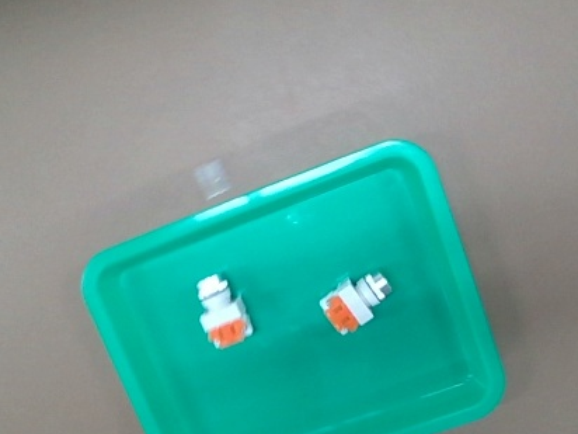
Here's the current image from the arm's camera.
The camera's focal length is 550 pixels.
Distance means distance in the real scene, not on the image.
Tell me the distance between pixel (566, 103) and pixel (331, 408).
357 millimeters
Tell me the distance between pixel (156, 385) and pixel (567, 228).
416 millimeters
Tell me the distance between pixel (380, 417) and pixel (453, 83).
320 millimeters
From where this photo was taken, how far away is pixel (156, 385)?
514 millimeters
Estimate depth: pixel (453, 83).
492 millimeters
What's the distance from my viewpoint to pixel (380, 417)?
516 millimeters
